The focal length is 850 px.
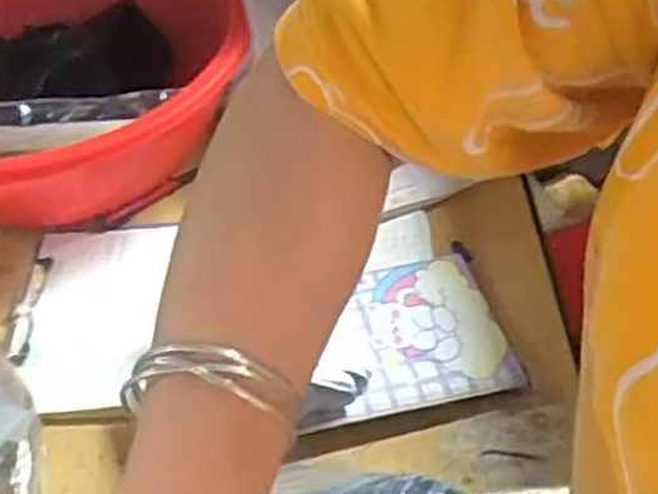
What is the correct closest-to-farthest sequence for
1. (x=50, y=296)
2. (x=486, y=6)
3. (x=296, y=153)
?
(x=486, y=6)
(x=296, y=153)
(x=50, y=296)

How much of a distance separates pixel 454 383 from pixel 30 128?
455mm

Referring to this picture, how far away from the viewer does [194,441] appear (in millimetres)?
278

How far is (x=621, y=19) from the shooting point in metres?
0.26

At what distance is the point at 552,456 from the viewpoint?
617 millimetres

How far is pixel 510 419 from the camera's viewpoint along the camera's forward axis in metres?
0.64

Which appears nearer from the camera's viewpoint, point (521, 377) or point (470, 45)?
point (470, 45)

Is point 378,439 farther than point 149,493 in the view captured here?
Yes

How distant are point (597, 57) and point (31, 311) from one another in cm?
58.7

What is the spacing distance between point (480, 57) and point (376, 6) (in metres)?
0.04

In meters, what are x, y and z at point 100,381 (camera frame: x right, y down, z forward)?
(-0.185, 0.109, 0.681)

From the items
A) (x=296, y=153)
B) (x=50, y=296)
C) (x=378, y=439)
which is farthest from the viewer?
(x=50, y=296)

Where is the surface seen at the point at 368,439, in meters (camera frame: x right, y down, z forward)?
(0.029, 0.142, 0.630)

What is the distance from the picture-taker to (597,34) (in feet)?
0.86

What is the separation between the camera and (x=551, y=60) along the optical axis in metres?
0.27

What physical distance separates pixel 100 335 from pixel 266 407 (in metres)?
0.47

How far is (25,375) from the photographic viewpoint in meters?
0.69

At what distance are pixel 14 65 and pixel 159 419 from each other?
68.1cm

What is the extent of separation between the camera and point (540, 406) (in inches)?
25.08

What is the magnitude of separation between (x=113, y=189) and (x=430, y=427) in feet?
1.17

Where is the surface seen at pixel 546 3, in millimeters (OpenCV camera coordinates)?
(64, -73, 257)

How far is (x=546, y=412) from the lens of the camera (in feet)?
2.08
